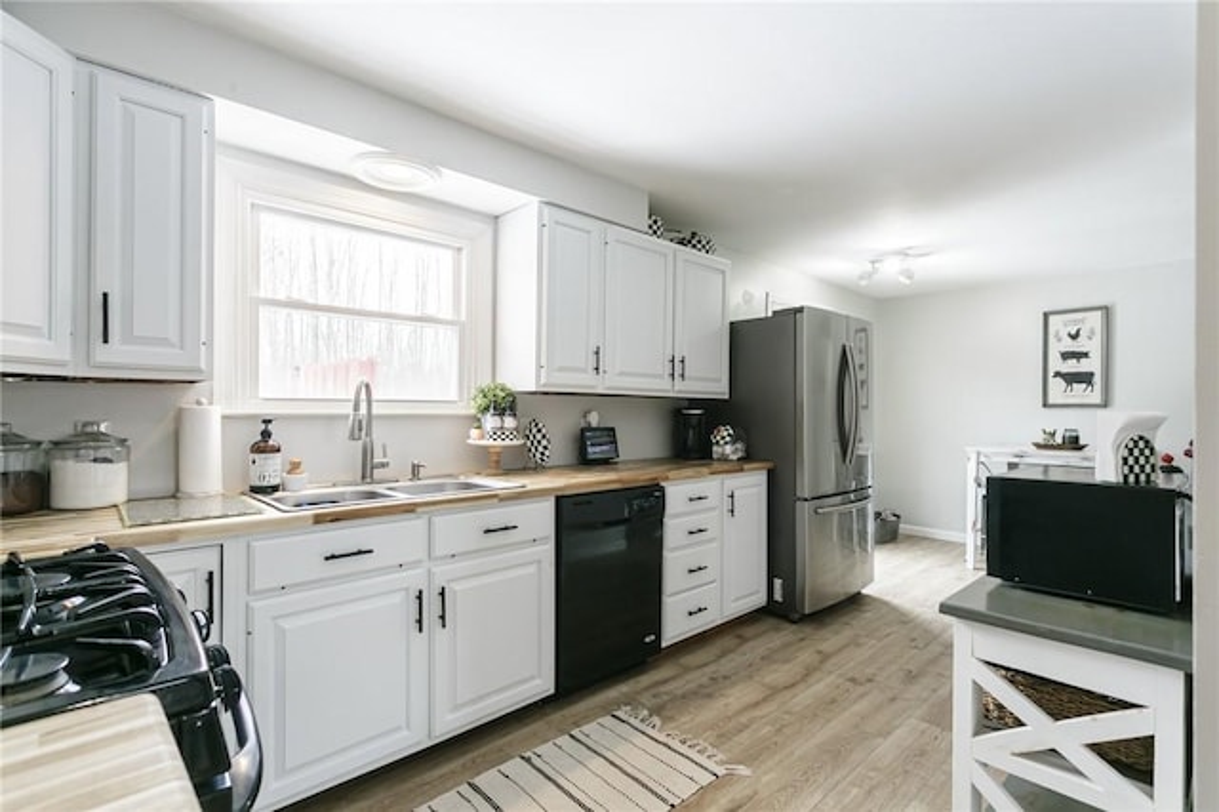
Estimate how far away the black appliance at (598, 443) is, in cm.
331.8
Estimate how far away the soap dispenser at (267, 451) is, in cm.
213.7
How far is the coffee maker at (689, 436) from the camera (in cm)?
382.0
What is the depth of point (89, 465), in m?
1.753
